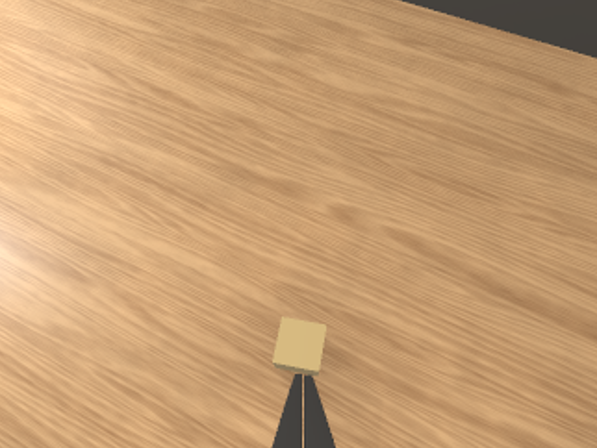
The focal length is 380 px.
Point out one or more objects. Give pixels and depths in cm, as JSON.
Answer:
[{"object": "cube", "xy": [299, 347], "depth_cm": 23.7}]

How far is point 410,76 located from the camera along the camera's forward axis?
1.255 feet

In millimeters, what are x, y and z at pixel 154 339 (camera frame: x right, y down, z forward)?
(-104, 85, 270)

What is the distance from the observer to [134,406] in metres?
0.249

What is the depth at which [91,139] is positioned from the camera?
1.167 feet

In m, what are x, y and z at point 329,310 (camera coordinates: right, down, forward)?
(0.022, 0.064, 0.278)

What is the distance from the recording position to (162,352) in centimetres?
26.5

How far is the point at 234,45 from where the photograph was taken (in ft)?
1.339

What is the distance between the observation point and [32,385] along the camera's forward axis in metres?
0.256

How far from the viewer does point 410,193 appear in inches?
12.70

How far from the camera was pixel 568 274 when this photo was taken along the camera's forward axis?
11.30 inches
